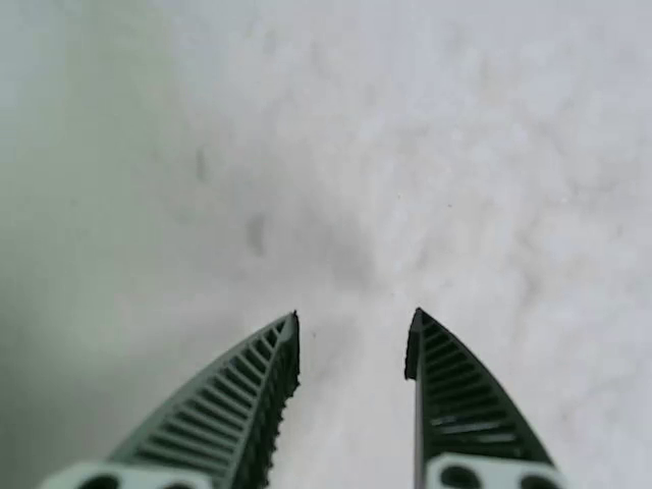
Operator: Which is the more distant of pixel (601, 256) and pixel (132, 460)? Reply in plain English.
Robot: Looks like pixel (601, 256).
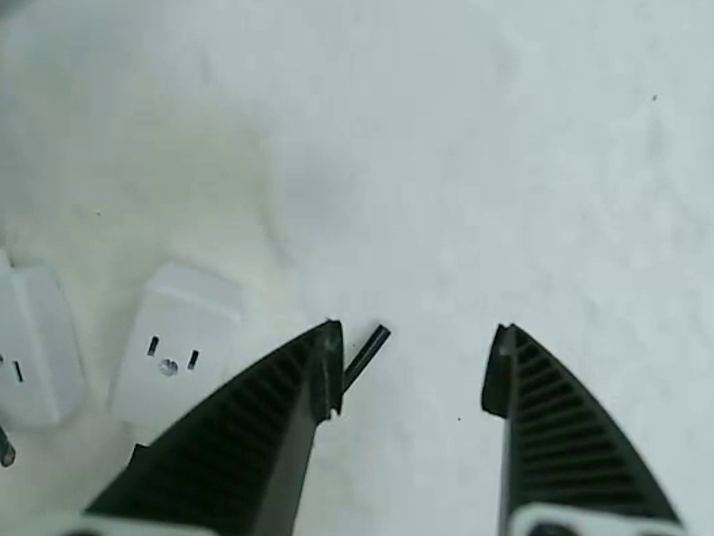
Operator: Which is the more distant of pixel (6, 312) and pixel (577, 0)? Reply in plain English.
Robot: Looks like pixel (6, 312).
